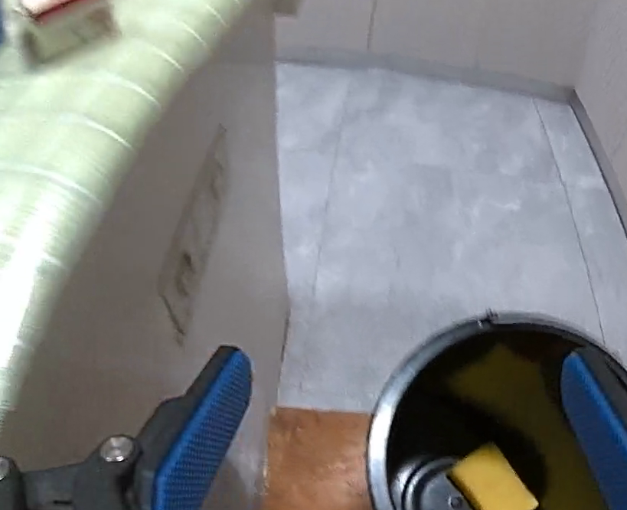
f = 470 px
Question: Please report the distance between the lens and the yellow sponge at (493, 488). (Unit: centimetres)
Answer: Roughly 46.7 cm from the viewpoint.

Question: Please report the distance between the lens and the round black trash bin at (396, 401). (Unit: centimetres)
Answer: Roughly 32.5 cm from the viewpoint.

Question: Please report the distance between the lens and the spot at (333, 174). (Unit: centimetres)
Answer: Roughly 140.2 cm from the viewpoint.

